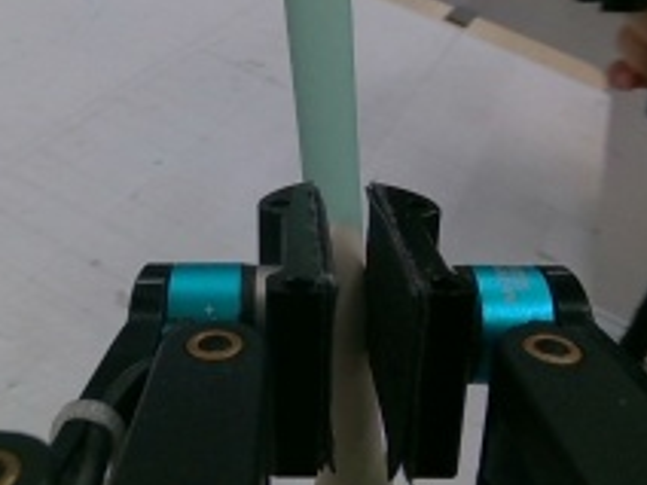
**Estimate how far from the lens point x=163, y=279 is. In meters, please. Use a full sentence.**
The distance from the camera to point x=163, y=279 is 0.082 meters.

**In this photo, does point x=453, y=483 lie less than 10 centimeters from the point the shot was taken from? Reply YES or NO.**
NO.

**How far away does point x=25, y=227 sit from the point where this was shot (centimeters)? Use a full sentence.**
From where the picture was taken, point x=25, y=227 is about 24.3 centimeters away.

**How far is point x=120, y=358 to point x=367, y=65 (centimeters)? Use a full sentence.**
Point x=367, y=65 lies at a distance from point x=120, y=358 of about 37.4 centimeters.

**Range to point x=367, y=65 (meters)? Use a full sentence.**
Looking through the camera, point x=367, y=65 is about 0.422 meters away.

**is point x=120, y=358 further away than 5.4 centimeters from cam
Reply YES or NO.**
YES.

